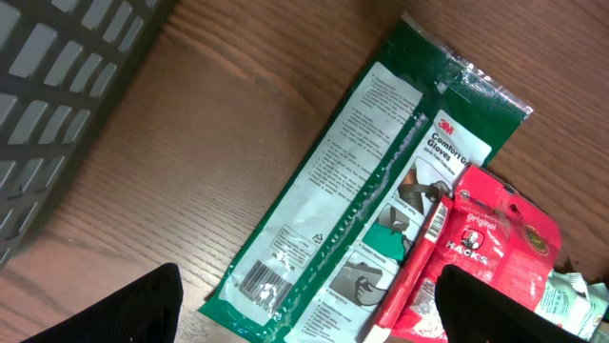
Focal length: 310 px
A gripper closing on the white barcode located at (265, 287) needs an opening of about four centimetres.
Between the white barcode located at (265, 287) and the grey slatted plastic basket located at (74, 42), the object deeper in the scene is the white barcode.
